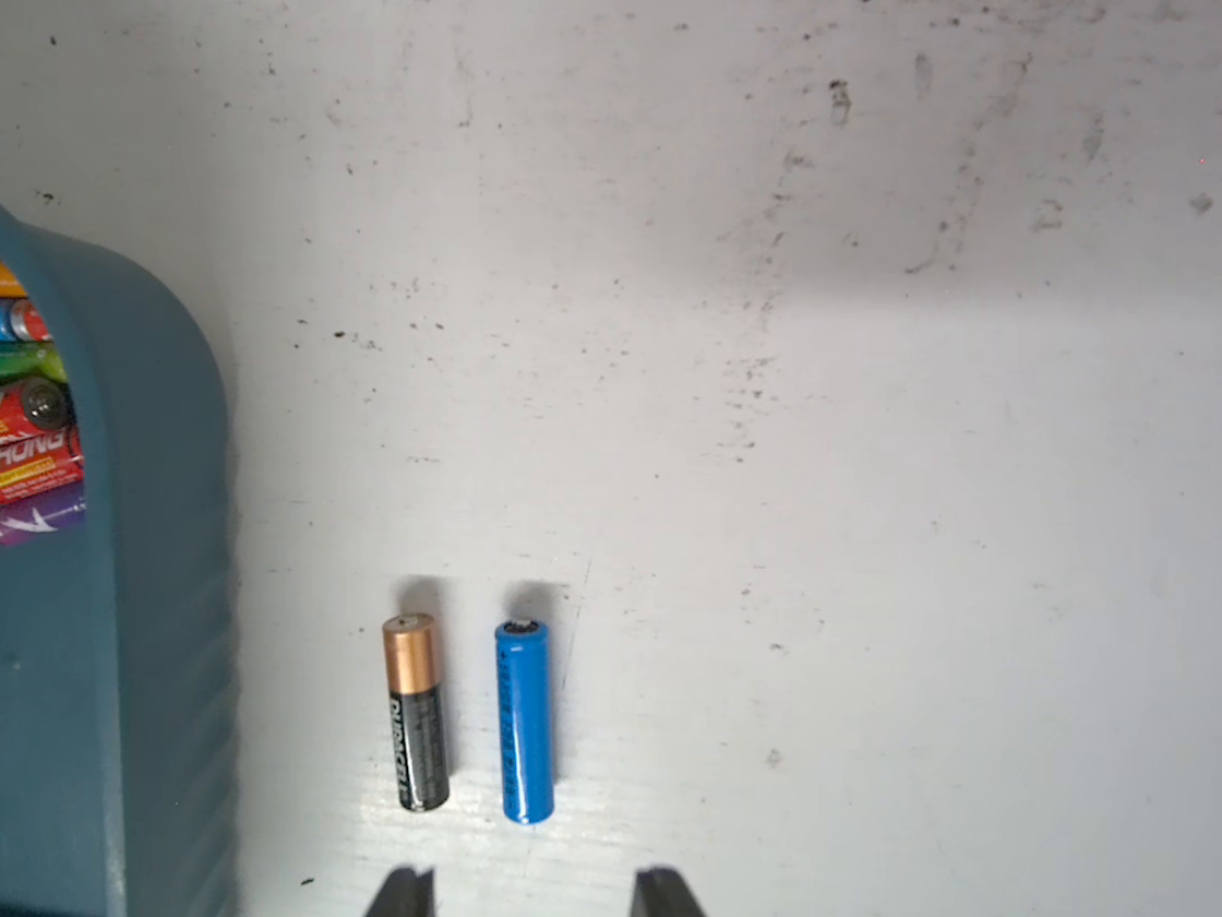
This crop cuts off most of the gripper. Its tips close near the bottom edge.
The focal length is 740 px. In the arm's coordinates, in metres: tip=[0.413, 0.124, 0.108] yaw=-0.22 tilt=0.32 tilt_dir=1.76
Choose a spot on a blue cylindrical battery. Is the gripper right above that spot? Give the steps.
Blue cylindrical battery: at (524, 639)
Where the gripper would land: (566, 633)
Gap right in the picture: about -0.011 m
Gap up in the picture: about 0.003 m
Picture right, in the arm's axes = (cos(yaw), sin(yaw)) = (cos(-0.22), sin(-0.22)) = (0.976, -0.218)
Picture up, in the arm's axes = (-sin(yaw), cos(yaw)) = (0.218, 0.976)
Move = gap right * picture right + gap up * picture up = -0.011 * (0.976, -0.218) + 0.003 * (0.218, 0.976) = (-0.010, 0.005) m
Goal = tip + move = (0.413, 0.124) + (-0.010, 0.005) = (0.403, 0.129) m
Length of the move = sqrt((-0.010)^2 + 0.005^2) = 0.011 m
Lined up (within 0.02 m)? 0.011 < 0.02, so yes
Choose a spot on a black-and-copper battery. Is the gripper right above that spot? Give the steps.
Black-and-copper battery: at (407, 634)
Where the gripper would land: (566, 633)
Gap right in the picture: about -0.040 m
Gap up in the picture: about 0.002 m
Picture right, in the arm's axes = (cos(yaw), sin(yaw)) = (cos(-0.22), sin(-0.22)) = (0.976, -0.218)
Picture up, in the arm's axes = (-sin(yaw), cos(yaw)) = (0.218, 0.976)
Move = gap right * picture right + gap up * picture up = -0.040 * (0.976, -0.218) + 0.002 * (0.218, 0.976) = (-0.039, 0.011) m
Goal = tip + move = (0.413, 0.124) + (-0.039, 0.011) = (0.374, 0.135) m
Length of the move = sqrt((-0.039)^2 + 0.011^2) = 0.041 m
Lined up (within 0.02 m)? 0.041 >= 0.02, so no
